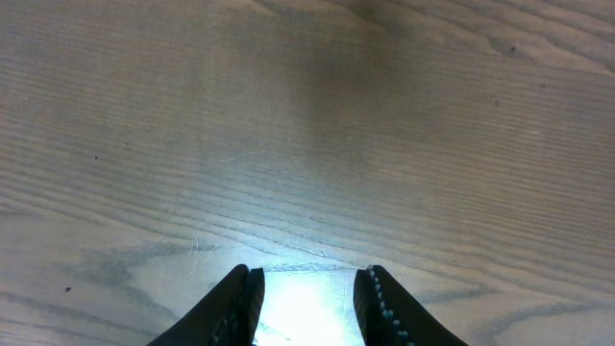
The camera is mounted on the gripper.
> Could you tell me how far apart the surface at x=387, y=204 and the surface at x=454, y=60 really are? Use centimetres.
12.1
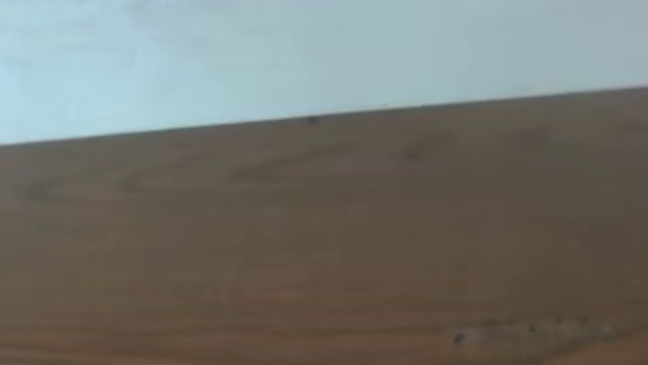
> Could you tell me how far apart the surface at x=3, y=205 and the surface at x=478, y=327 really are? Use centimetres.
40.2
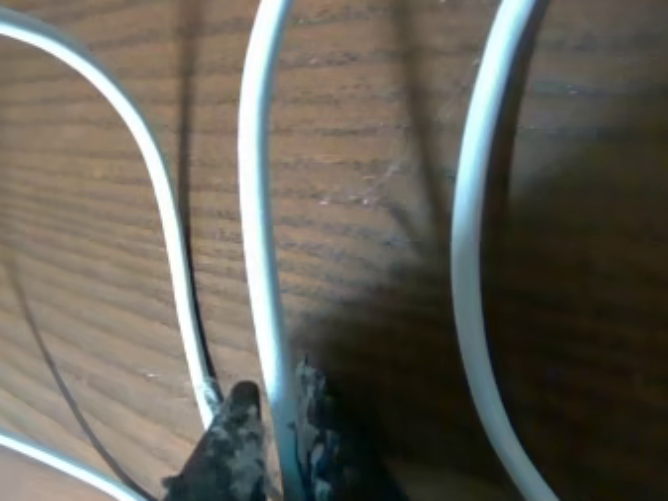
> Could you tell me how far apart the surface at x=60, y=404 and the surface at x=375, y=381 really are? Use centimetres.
9.4
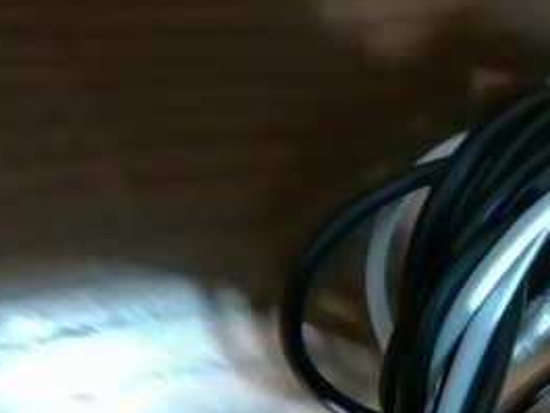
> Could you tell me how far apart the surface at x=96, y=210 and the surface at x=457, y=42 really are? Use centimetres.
5.5
